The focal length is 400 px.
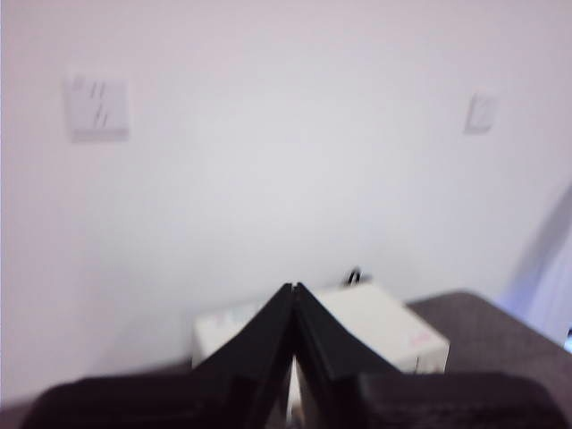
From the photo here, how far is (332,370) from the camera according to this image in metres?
0.079

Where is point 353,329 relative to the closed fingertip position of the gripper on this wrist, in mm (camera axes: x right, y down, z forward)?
(97, 154, 529)

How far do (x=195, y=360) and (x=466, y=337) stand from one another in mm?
686

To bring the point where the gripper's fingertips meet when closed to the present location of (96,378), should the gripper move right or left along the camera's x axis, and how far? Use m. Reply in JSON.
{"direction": "left", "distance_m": 0.029}

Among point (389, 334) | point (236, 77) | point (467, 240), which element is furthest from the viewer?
point (467, 240)

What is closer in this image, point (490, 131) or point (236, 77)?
point (236, 77)

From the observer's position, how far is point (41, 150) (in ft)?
2.102

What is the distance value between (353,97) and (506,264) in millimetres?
817

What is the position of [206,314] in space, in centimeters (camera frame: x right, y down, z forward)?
(-18.6, 21.5, 87.9)

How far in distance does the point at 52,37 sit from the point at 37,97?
9.1cm

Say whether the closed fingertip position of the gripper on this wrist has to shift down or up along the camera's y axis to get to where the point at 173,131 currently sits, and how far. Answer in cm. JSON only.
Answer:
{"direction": "up", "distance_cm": 17.6}

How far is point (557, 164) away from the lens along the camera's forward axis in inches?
48.51

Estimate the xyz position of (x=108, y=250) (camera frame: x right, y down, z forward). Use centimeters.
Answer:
(-33.4, 6.5, 74.0)

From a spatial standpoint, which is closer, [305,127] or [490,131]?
[305,127]

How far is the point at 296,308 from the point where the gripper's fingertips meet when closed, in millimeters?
13

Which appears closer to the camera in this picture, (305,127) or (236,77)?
(236,77)

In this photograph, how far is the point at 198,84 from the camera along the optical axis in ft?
2.315

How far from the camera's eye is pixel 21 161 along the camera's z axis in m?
0.635

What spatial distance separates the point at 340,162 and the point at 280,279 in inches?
11.76

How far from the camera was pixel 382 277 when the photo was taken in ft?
3.521

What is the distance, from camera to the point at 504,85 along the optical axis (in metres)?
1.024

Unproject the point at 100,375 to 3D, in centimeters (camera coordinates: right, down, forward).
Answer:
(-38.8, 32.5, 82.3)

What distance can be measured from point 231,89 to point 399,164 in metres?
0.445

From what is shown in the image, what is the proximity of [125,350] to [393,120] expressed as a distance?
751 mm

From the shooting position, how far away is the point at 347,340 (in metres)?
0.092

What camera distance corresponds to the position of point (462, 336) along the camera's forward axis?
1.006 m

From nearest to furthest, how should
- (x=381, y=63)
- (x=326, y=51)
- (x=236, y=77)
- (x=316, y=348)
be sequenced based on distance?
(x=316, y=348) < (x=236, y=77) < (x=326, y=51) < (x=381, y=63)
